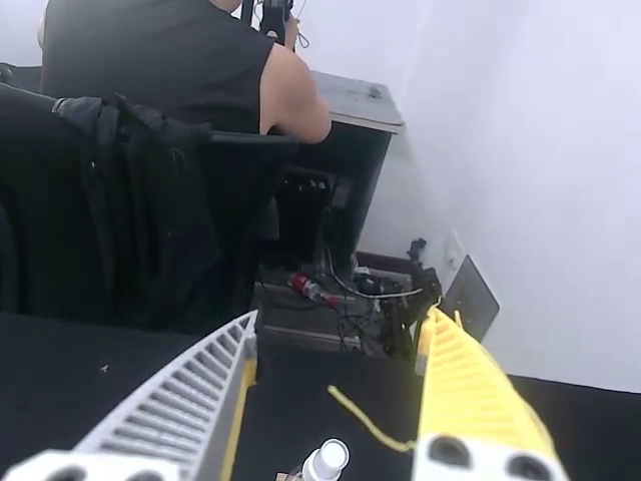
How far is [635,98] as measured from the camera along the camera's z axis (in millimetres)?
852

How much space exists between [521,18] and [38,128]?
1261 millimetres

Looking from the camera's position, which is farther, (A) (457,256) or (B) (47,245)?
(A) (457,256)

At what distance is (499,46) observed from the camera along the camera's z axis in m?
1.368

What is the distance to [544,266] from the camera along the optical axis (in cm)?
105.3

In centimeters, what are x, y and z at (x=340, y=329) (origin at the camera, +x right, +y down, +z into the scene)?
(10.7, 32.3, 155.6)

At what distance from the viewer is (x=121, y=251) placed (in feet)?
2.200

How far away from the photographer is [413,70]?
1488 millimetres

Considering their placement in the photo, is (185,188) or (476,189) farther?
(476,189)

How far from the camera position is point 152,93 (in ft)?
2.349

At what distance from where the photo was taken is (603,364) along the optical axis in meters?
0.848

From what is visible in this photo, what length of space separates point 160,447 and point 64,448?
0.394m

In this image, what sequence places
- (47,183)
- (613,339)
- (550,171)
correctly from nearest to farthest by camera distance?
(47,183), (613,339), (550,171)

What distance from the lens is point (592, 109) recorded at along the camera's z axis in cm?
96.3

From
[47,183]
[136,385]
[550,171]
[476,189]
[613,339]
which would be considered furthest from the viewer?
[476,189]

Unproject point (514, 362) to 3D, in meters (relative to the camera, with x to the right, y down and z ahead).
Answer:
(0.506, 0.314, 1.124)

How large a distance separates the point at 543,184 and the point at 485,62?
1.659ft

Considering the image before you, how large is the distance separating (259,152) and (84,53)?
12.54 inches

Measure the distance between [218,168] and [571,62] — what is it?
88.5cm

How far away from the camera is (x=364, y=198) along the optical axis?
1.654 metres

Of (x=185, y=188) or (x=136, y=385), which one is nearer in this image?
(x=136, y=385)

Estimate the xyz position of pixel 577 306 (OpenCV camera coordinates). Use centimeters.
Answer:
(55.1, 14.6, 93.5)

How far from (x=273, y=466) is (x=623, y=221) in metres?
0.791
